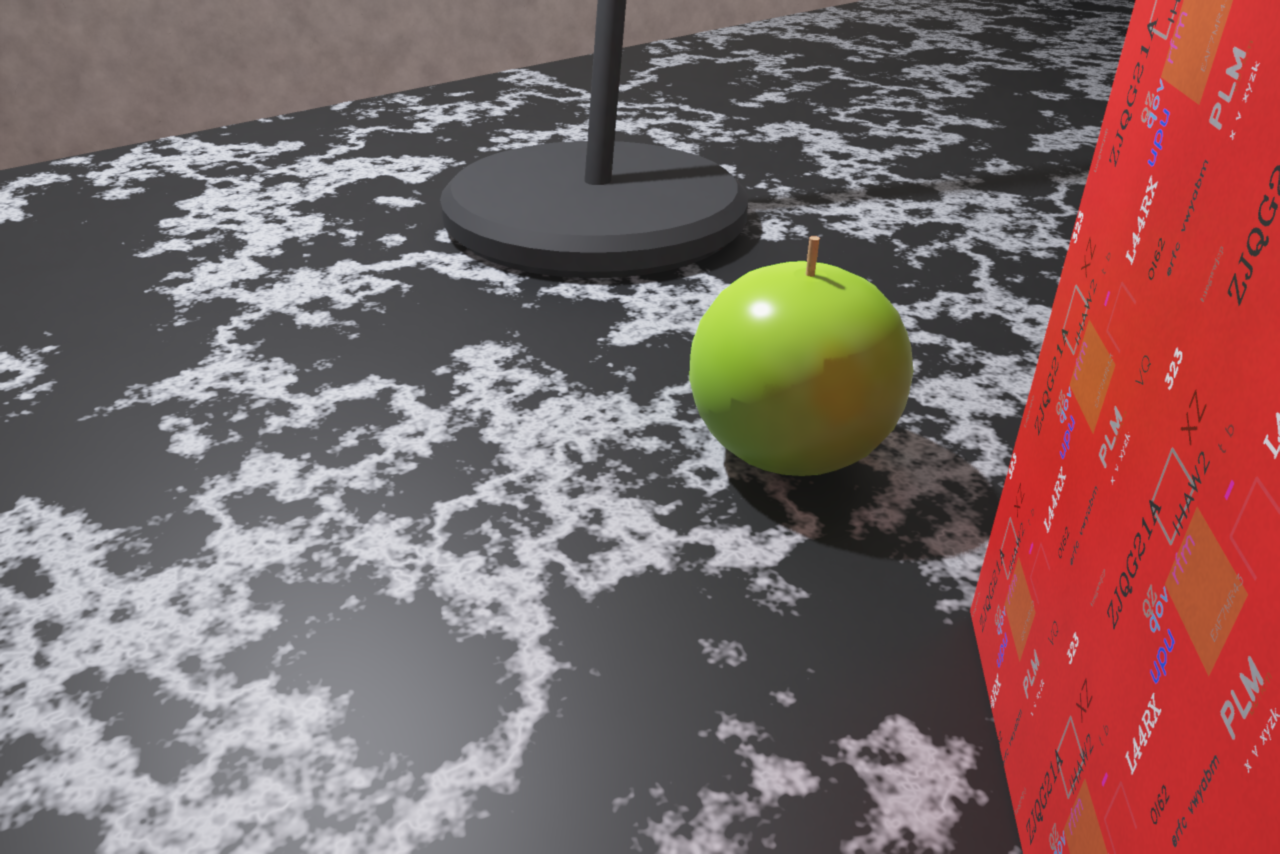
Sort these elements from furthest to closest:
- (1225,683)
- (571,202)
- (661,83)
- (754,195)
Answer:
1. (661,83)
2. (754,195)
3. (571,202)
4. (1225,683)

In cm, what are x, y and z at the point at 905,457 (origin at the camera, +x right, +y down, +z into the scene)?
(7.8, 0.9, 28.0)

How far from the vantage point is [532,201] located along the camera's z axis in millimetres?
405

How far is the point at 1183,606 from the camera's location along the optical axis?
0.120 meters

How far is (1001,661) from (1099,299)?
79 millimetres

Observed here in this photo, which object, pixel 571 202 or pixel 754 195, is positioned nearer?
pixel 571 202

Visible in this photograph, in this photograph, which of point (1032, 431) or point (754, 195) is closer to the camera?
point (1032, 431)

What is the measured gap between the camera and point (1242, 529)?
0.108 meters

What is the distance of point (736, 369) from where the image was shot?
243 mm

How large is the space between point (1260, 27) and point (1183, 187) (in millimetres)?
23

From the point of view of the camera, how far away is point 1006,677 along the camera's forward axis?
7.57 inches

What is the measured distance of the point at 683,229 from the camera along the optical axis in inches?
15.12

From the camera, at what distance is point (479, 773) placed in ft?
0.613

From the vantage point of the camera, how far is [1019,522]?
0.631ft

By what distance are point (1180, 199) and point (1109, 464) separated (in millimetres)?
41

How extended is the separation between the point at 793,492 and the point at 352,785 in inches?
5.38

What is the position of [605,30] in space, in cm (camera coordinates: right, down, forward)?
(-1.4, -16.4, 39.8)

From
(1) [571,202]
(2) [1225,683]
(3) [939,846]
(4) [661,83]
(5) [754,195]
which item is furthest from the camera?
(4) [661,83]

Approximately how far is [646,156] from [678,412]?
0.668 ft

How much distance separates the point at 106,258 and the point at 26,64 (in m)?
2.084

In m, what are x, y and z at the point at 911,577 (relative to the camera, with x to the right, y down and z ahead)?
(0.067, 0.037, 0.236)

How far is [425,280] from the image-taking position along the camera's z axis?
380 millimetres

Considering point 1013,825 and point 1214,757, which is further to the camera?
point 1013,825
